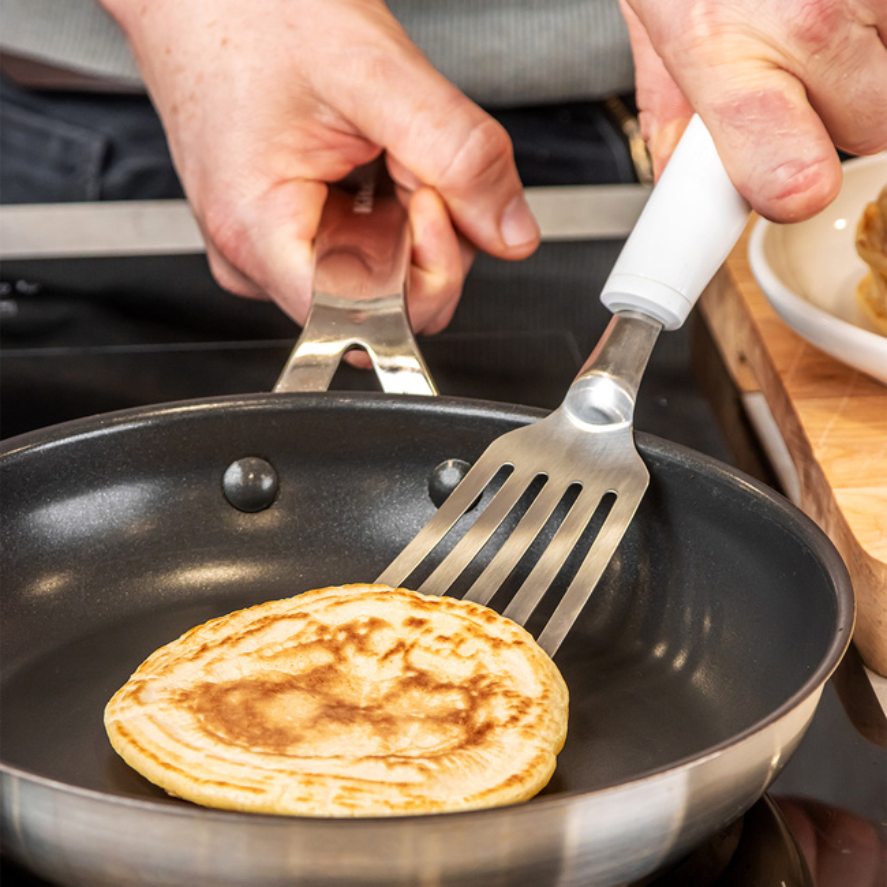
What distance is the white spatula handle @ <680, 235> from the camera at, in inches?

18.5 in

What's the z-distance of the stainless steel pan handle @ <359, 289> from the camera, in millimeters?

534 mm

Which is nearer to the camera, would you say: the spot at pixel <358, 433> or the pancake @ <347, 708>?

the pancake @ <347, 708>

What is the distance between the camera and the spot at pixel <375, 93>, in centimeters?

60.3 cm

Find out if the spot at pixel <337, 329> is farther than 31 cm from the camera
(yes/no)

yes

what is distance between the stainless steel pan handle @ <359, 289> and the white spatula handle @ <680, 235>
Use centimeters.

11.3 cm

